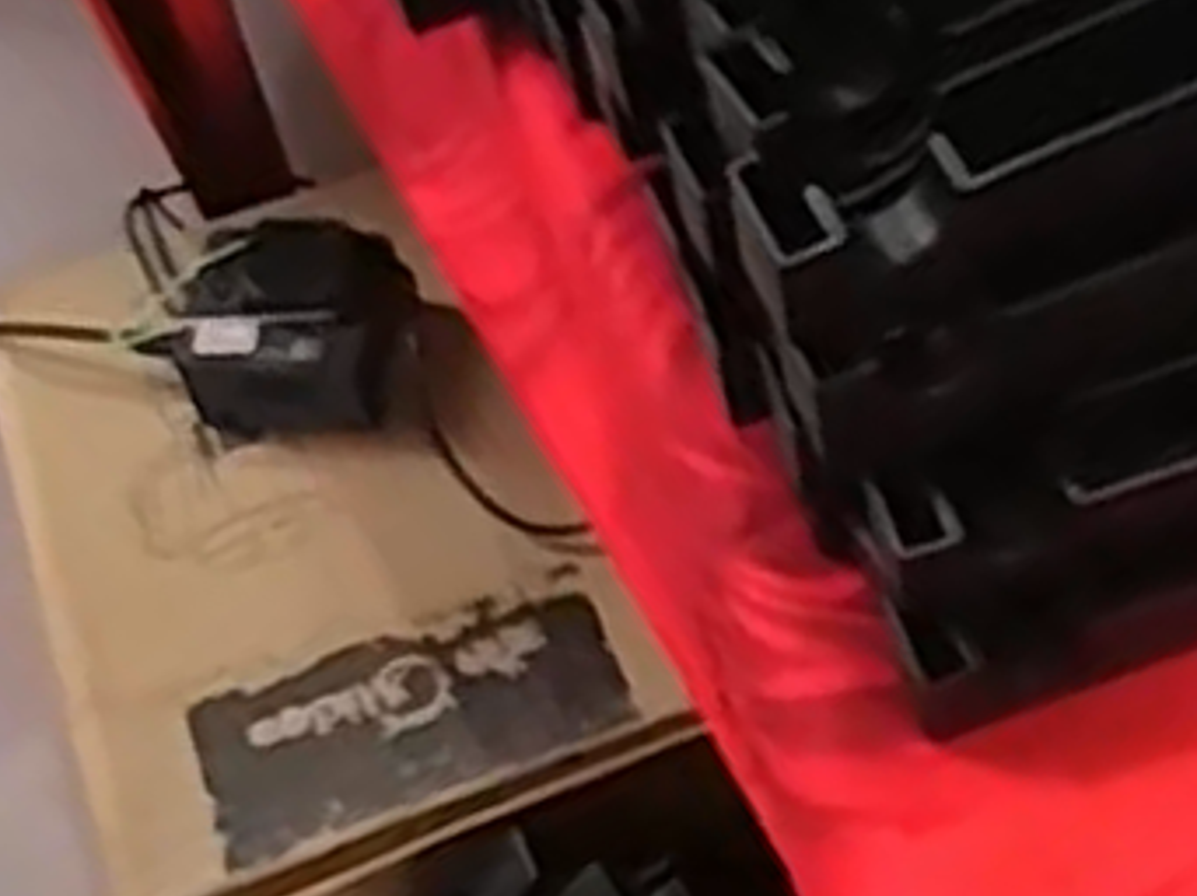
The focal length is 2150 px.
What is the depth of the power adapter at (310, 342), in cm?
89.3
